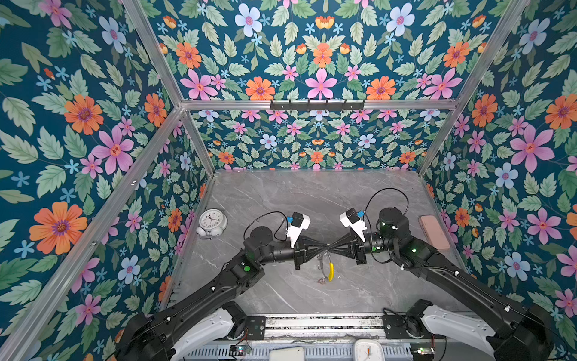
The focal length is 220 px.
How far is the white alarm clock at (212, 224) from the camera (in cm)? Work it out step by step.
Edge pixels: (207, 239), (217, 209)
Physical size ~ 13.7 cm
Size in the image = sqrt((217 - 207)**2 + (239 - 209)**2) = 32 px
Depth = focal length * physical size / size in the image = 220 * 13.7 / 32 = 94.2 cm
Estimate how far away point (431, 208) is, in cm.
112.9
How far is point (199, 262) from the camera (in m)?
0.916
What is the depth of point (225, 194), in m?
1.145
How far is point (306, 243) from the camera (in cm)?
60.8
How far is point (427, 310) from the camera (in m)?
0.649
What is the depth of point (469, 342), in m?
0.526
